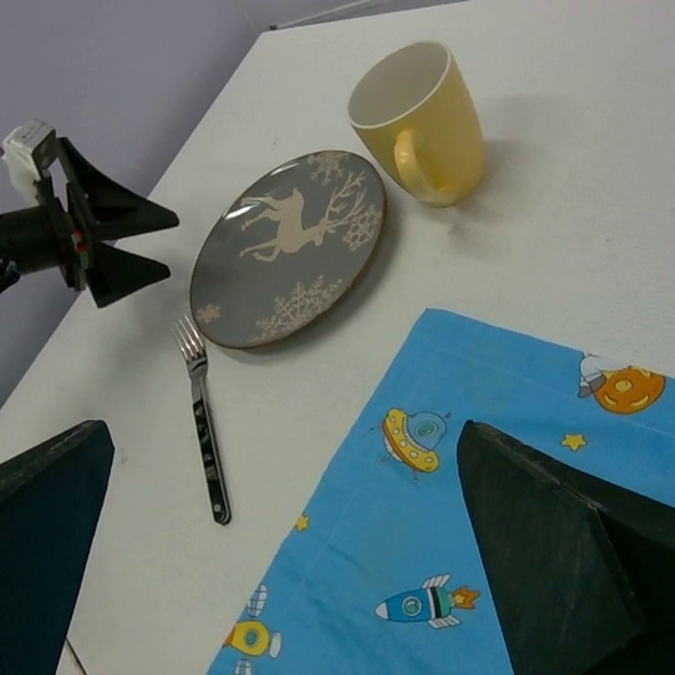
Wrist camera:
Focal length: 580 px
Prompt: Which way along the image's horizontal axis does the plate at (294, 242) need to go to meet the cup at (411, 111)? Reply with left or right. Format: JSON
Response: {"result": "right"}

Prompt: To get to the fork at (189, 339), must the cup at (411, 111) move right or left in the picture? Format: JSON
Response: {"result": "left"}

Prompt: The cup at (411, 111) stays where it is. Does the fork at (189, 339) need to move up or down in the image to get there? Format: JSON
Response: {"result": "up"}

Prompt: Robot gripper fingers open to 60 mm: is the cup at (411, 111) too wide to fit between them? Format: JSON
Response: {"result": true}

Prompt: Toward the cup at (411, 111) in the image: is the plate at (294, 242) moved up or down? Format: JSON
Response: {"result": "up"}

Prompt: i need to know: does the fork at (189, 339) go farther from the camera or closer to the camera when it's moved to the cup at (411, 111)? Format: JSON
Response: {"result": "closer"}

